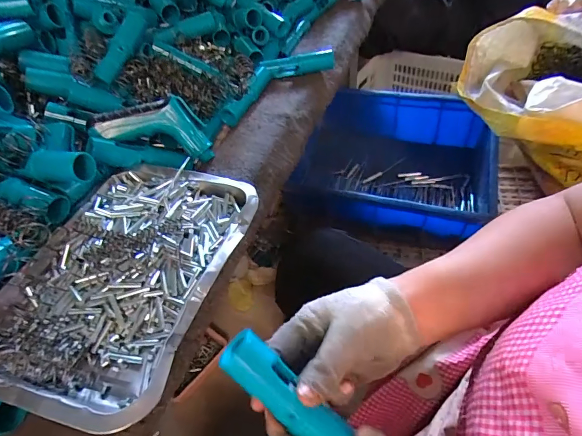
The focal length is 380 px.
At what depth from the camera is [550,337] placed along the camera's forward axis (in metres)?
0.226

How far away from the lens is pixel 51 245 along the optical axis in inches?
14.05

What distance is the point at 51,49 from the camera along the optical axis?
0.515 m

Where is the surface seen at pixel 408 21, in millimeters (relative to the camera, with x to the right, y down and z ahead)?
(379, -633, 1228)

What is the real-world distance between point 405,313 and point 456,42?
138.3cm

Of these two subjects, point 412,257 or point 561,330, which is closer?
point 561,330

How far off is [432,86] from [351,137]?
2.364 feet

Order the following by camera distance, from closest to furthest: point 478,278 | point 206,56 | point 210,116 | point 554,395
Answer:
point 554,395
point 478,278
point 210,116
point 206,56

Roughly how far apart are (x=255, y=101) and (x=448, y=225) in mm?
416

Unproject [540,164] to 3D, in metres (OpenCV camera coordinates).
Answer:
(0.477, -0.102, 0.726)

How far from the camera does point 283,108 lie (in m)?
0.556

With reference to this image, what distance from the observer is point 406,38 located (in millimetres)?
1292

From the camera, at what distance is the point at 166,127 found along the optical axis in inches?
18.11

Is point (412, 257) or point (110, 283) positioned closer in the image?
point (110, 283)

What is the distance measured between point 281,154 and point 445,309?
0.296 metres

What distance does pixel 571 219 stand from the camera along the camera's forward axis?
0.337 meters

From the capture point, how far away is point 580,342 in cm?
20.2

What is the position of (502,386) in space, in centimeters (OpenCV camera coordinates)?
(13.5, 10.8, 24.3)

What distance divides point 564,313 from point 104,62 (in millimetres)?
545

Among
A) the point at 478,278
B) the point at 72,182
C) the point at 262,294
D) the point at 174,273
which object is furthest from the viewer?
the point at 262,294

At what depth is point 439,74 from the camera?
52.98 inches

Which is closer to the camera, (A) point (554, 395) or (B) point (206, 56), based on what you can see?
(A) point (554, 395)

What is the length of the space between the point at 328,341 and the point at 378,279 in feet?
0.210
